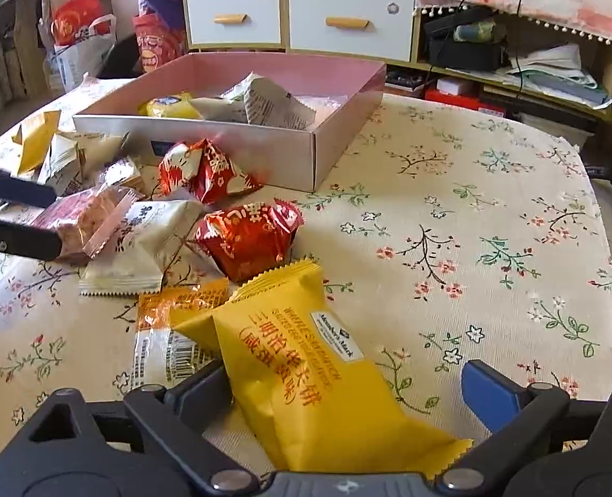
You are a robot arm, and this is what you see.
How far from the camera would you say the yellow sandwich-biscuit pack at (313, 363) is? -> 0.119m
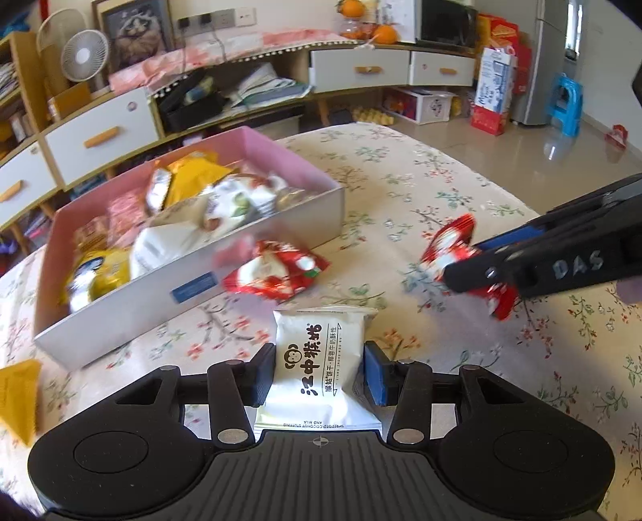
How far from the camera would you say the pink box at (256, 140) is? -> 0.303m
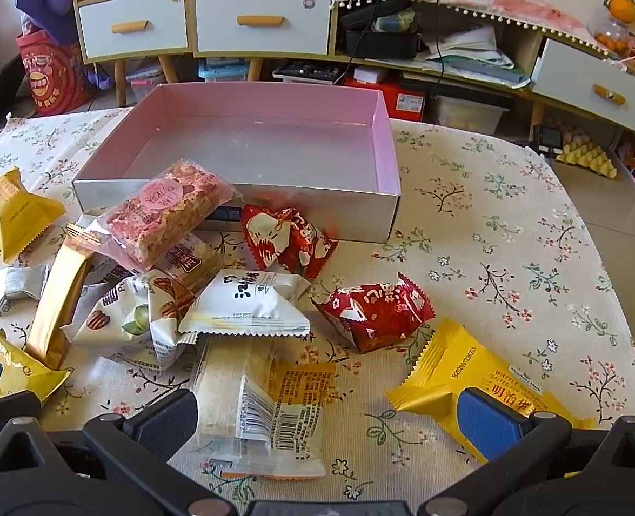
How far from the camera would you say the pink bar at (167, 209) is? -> 0.221m
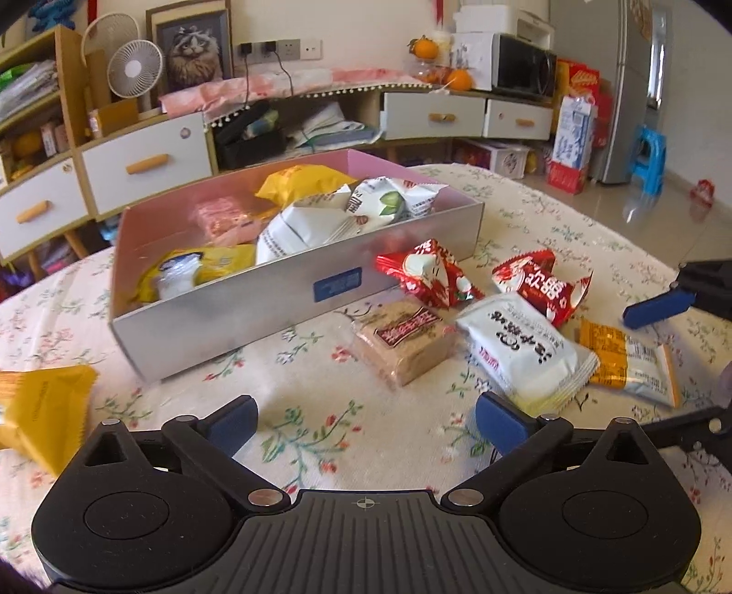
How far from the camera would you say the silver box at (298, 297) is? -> 0.184m
